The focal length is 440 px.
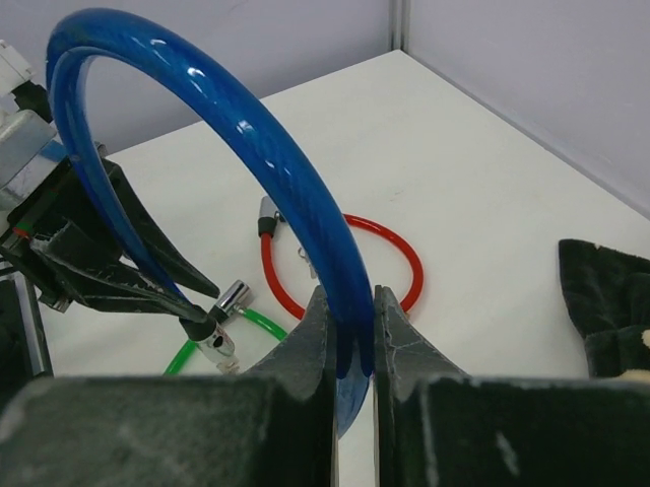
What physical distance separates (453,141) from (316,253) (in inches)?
24.60

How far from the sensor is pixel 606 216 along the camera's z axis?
0.550 metres

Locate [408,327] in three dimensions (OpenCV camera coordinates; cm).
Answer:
(2.0, 2.0, 10.3)

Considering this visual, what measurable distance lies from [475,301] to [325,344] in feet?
1.426

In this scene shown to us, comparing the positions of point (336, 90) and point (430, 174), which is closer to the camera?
point (430, 174)

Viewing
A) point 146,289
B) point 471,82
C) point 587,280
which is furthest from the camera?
point 471,82

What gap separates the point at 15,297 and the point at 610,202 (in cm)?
76.1

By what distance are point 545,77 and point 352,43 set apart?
37.7 cm

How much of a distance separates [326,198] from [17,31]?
0.680 meters

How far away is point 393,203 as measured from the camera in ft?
1.962

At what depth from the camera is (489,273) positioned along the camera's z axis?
1.680ft

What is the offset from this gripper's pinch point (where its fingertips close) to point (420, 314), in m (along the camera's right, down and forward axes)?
(0.097, 0.062, 0.338)

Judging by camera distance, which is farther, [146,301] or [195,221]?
[195,221]

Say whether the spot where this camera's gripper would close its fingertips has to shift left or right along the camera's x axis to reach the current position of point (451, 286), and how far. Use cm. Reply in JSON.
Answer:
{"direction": "right", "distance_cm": 13.8}

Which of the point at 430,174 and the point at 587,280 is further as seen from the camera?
the point at 430,174

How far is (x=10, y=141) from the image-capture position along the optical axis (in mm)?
208

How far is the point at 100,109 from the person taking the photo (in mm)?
703

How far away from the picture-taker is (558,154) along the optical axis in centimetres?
64.2

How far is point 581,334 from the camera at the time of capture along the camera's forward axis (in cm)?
41.3

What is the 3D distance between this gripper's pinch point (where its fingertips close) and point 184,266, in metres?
0.207

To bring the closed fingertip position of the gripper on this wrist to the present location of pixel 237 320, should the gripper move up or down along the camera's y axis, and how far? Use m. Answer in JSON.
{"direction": "down", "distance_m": 0.069}

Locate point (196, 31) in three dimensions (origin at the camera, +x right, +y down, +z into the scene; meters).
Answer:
(-0.196, -0.326, 0.693)

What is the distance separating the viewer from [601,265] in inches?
19.27

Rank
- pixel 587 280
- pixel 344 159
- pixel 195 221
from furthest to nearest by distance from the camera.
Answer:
pixel 344 159
pixel 195 221
pixel 587 280

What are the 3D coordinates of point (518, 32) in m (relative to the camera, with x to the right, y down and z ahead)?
(0.288, -0.313, 0.627)

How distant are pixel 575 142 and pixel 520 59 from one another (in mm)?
152

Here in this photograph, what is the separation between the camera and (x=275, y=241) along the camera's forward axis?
573 millimetres
